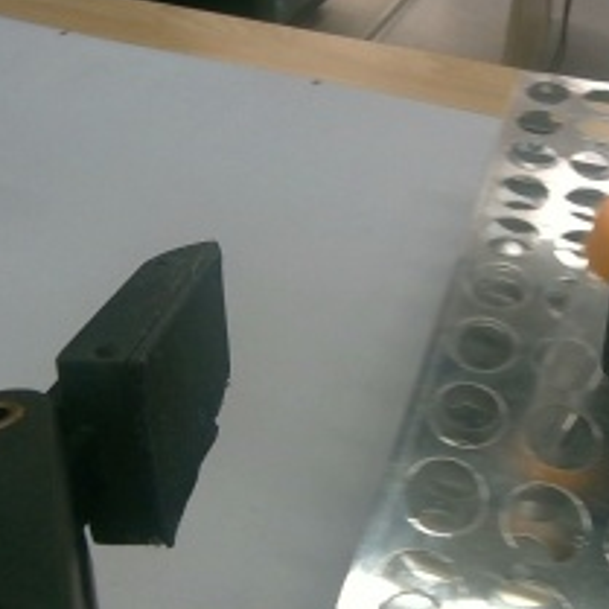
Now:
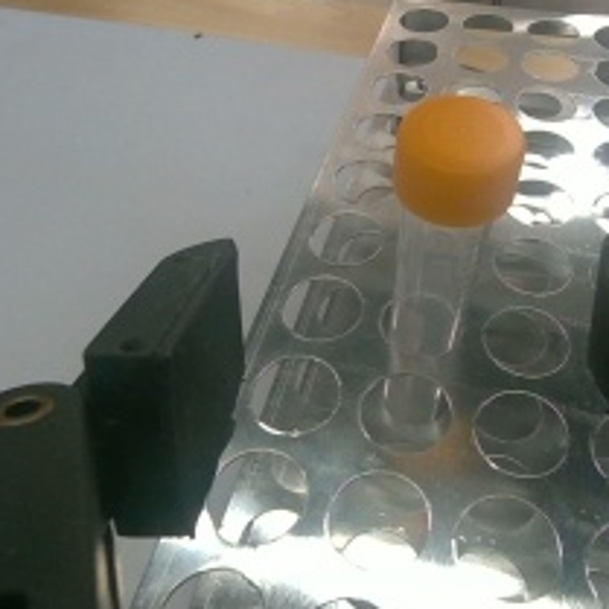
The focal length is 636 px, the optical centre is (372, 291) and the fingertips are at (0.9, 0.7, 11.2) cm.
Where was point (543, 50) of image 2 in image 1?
out of view
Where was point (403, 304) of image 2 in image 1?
[559, 348]
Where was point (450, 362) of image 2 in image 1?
[593, 398]
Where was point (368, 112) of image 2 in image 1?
[504, 174]
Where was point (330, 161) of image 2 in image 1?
[479, 218]
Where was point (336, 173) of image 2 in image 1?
[483, 228]
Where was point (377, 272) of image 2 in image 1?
[525, 316]
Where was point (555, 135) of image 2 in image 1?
out of view
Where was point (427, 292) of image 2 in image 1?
[575, 338]
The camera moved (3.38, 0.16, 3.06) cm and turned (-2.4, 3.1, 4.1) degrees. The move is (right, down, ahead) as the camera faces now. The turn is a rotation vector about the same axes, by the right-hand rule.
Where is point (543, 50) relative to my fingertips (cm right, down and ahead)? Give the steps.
Match in image 1: out of view, so can't triangulate
Depth ≈ 22.2 cm
Right of the camera = (x - centre x) * depth / focal length = (543 - 372) * 22.2 / 636 = 6.0 cm
Down from the camera = (y - centre y) * depth / focal length = (50 - 291) * 22.2 / 636 = -8.4 cm
Offset = (right, down, depth) - fingertips = (6.0, -8.4, 22.2) - (0.9, 0.7, 11.2) = (5.1, -9.1, 11.0) cm
Between the fingers? no
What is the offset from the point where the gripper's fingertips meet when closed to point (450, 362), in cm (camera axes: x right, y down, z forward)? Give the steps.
Match in image 1: (593, 398)
Lens distortion: small
Without the rotation = (593, 398) rotated by (2.4, -3.1, -4.1) degrees = (560, 355)
Shift in x = 560 - 450 = 110 px
Pixels from centre = 560 - 372 = 188 px
Depth = (focal length * move right - pixels from centre * move ahead) / shift = (636 * 3.38 - 188 * 3.06) / 110 = (2149.68 - 575.28) / 110 = 1574.4 / 110 = 14.3 cm
Right of the camera = (x - centre x) * depth / focal length = (450 - 372) * 14.3 / 636 = 1.8 cm
Down from the camera = (y - centre y) * depth / focal length = (362 - 291) * 14.3 / 636 = 1.6 cm
Offset = (right, down, depth) - fingertips = (1.8, 1.6, 14.3) - (0.9, 0.7, 11.2) = (0.9, 0.9, 3.1) cm
Between the fingers? no
